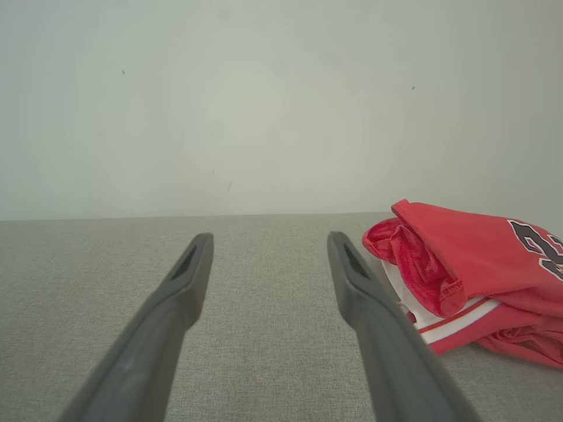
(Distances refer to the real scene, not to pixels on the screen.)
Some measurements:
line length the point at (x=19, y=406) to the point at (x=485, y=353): 37.4 centimetres.
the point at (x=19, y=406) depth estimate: 20.5 centimetres.
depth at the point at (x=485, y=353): 24.1 centimetres.
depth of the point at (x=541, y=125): 54.8 centimetres.
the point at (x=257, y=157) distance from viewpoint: 59.5 centimetres.
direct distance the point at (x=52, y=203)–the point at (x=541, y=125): 104.4 centimetres.
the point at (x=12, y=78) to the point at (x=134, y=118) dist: 25.4 centimetres.
